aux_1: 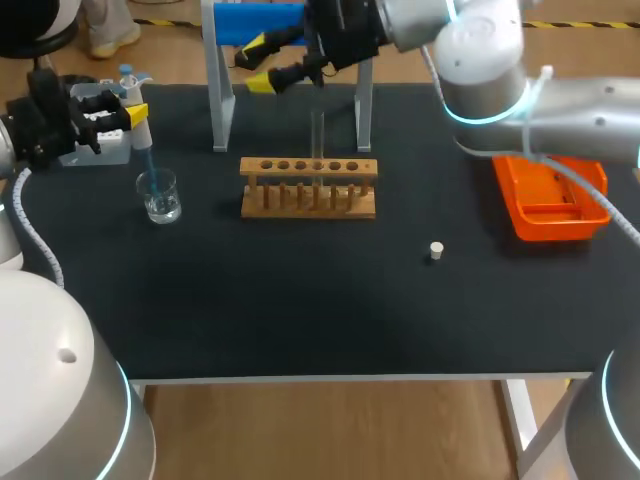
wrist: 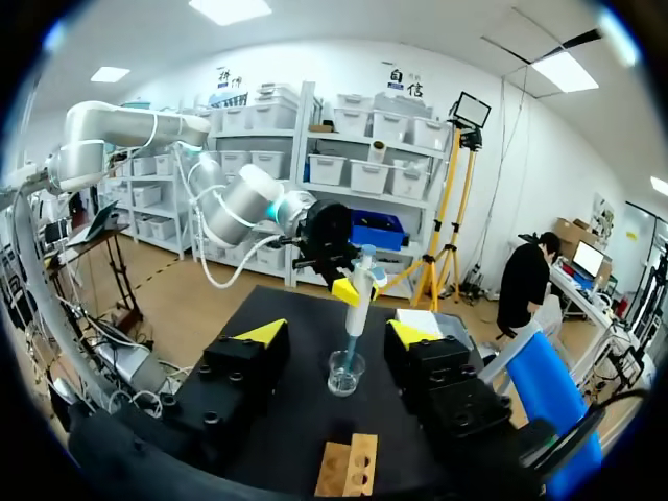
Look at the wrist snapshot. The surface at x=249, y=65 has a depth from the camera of 176.5 centimetres.
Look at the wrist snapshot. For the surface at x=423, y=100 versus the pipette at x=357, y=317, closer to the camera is the pipette at x=357, y=317.
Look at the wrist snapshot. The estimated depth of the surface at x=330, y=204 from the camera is 31.9 centimetres.
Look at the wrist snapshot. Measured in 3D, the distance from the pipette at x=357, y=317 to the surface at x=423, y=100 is 227.6 centimetres.
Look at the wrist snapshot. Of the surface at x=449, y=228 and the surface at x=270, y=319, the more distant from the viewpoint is the surface at x=449, y=228.
